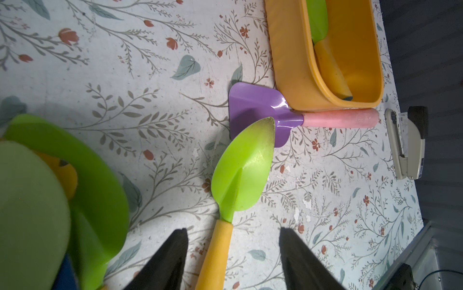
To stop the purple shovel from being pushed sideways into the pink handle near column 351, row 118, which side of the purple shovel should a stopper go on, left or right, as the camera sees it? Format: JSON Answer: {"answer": "right"}
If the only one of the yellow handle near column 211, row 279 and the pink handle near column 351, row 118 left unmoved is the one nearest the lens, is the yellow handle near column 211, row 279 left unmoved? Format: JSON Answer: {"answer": "yes"}
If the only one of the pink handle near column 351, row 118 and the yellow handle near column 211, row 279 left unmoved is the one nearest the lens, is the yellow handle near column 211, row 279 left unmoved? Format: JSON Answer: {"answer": "yes"}
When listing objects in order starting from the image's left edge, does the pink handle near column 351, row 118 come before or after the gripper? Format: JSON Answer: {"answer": "after"}
